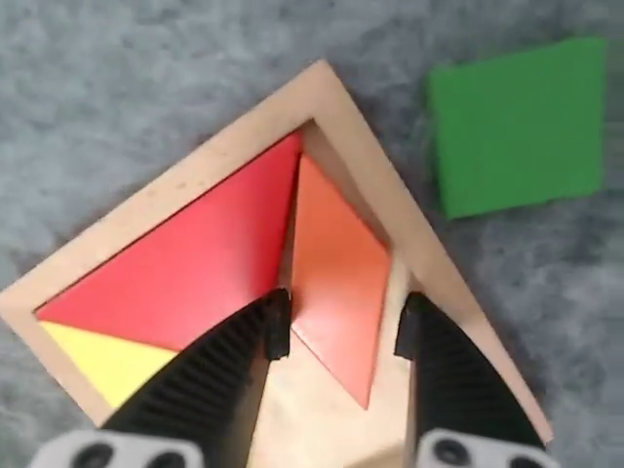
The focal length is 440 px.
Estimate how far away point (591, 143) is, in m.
0.101
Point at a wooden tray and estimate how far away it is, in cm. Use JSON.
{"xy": [176, 191], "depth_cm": 11.7}
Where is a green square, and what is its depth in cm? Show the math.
Position in the image: (517, 121)
Endpoints: (510, 54), (537, 203)
Apparent size = sqrt((537 - 510)**2 + (203 - 54)**2) = 151 px
True size ~ 3.5 cm
Distance = focal length * true size / apparent size = 440 * 3.5 / 151 = 10.2 cm
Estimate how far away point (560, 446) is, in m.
0.135
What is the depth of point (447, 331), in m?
0.106
